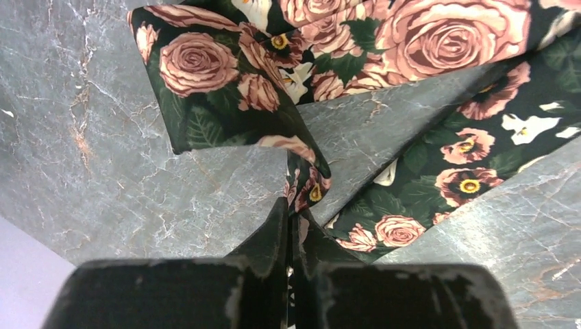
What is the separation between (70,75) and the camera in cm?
15.7

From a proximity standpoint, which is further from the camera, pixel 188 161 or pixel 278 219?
pixel 188 161

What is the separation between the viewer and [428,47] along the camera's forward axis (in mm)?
90

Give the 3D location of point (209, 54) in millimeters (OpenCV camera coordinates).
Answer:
(-25, -32, 85)

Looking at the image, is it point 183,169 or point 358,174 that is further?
point 183,169

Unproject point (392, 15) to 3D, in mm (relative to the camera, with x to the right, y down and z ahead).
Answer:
(30, -45, 89)

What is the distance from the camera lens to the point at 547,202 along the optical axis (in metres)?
0.117

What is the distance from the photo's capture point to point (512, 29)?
8.0 centimetres

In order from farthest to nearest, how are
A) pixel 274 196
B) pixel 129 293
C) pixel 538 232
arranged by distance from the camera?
pixel 274 196 → pixel 538 232 → pixel 129 293

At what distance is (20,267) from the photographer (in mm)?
393

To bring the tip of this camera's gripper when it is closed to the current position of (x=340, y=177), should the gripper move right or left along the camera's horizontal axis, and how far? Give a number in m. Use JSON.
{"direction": "right", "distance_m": 0.024}

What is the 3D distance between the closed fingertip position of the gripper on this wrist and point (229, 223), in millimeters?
69

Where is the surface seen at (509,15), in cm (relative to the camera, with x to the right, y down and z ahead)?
(5.8, -4.0, 7.9)

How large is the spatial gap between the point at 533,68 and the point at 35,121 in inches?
10.50

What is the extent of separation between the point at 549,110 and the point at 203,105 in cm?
10.2

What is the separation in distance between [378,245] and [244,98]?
105 millimetres

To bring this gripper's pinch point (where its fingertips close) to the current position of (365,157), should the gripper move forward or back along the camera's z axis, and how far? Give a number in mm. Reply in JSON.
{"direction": "back", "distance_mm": 19}

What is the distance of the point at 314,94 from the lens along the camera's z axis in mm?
113

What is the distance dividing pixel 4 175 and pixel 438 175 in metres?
0.357

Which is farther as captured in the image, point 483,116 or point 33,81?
point 33,81

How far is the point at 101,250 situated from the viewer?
31.4cm

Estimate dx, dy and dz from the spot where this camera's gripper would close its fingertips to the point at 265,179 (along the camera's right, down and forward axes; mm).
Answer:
(-14, -11, 11)

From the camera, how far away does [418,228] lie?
0.135 meters

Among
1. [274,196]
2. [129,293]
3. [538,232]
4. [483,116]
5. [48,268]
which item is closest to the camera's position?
[129,293]

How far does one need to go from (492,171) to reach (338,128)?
5.9cm

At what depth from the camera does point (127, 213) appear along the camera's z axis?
23.9 centimetres

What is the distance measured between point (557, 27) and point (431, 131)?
0.045 m
